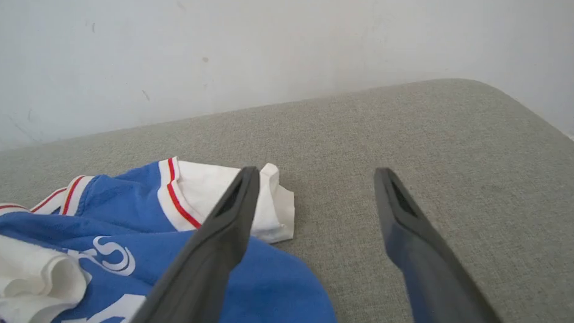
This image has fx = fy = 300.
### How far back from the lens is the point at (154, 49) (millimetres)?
~498 millimetres

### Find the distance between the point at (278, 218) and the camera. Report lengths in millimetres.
~225 millimetres

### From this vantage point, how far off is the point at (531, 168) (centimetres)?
~25.7 centimetres

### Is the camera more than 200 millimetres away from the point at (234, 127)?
yes

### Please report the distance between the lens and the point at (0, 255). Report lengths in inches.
~8.4 inches

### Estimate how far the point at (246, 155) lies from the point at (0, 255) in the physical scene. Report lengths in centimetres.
~19.8 centimetres

